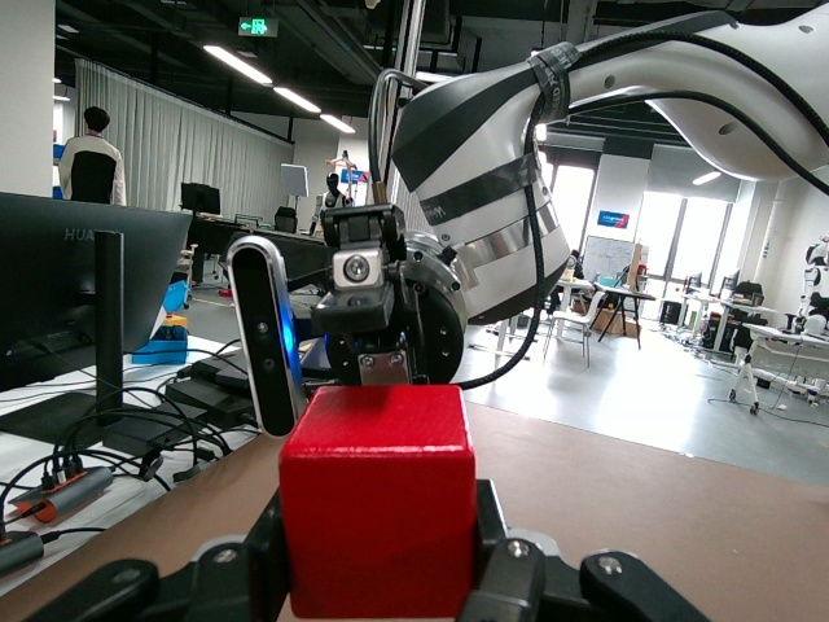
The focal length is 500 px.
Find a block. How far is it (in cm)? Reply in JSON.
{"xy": [378, 498], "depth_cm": 12.6}
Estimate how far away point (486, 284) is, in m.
0.351
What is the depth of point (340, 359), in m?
0.271
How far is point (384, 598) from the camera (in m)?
0.131
